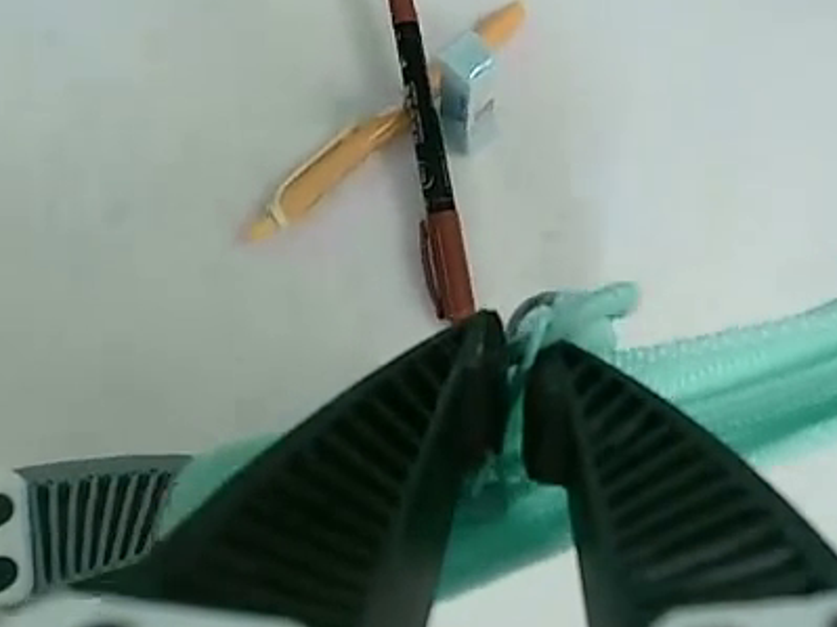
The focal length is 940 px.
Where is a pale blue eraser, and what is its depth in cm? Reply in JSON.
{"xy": [464, 61], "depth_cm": 30.5}
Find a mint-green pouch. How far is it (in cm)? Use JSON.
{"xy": [781, 386], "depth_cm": 17.1}
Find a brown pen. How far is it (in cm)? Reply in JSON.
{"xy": [441, 229], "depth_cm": 31.2}
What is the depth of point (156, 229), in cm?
32.1
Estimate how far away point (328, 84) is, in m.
0.343
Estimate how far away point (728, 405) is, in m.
0.168
